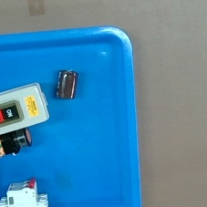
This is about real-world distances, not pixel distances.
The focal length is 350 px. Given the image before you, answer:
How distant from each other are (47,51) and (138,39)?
0.146 meters

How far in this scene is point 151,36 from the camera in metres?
0.577

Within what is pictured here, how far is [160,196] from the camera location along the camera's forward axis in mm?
617

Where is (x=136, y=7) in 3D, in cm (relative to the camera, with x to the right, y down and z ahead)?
(5.1, -15.0, 56.7)

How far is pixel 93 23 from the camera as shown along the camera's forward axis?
0.562m

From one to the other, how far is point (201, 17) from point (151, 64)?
10.7 centimetres

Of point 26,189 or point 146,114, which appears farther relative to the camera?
point 146,114

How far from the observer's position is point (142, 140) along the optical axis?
23.57 inches

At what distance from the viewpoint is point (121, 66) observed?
55.7 centimetres

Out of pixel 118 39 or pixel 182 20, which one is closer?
pixel 118 39

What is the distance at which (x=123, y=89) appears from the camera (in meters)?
0.560

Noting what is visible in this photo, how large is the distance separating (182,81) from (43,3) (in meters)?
0.257

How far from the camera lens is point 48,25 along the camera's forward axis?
0.553 meters

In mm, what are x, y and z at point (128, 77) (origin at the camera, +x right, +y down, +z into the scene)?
(37, -40, 552)

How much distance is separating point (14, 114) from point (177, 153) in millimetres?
282

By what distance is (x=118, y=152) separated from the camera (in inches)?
23.43

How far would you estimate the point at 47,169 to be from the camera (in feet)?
1.919

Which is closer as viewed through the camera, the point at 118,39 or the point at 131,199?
the point at 118,39

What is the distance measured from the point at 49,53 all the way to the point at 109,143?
0.177m

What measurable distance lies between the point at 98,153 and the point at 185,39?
0.764 ft

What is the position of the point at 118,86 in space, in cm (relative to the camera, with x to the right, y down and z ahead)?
(2.3, -2.7, 57.2)
